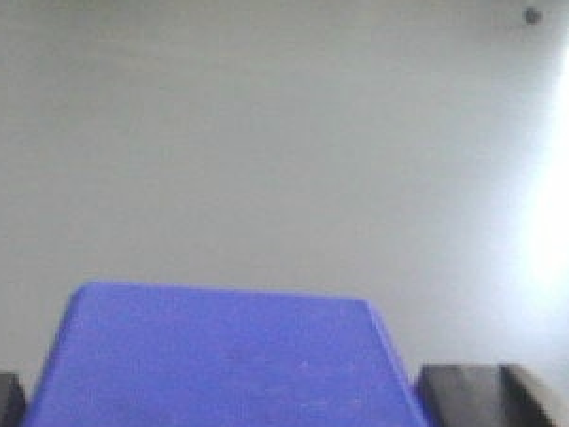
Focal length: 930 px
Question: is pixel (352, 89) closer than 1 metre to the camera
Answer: no

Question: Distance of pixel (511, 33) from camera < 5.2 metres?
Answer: yes

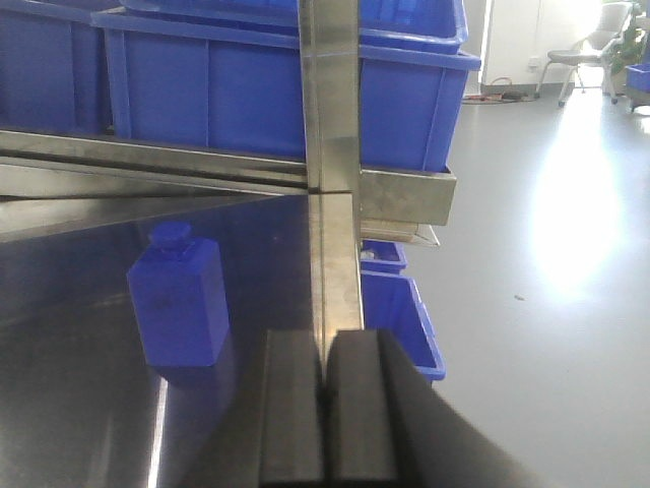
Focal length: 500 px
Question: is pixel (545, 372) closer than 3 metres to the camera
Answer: yes

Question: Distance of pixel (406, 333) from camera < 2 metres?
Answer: yes

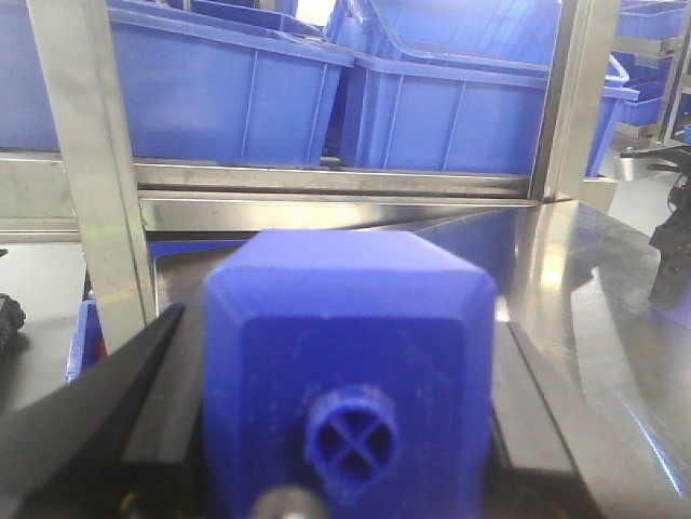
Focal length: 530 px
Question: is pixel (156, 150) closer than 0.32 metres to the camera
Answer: no

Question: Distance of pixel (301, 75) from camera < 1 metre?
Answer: yes

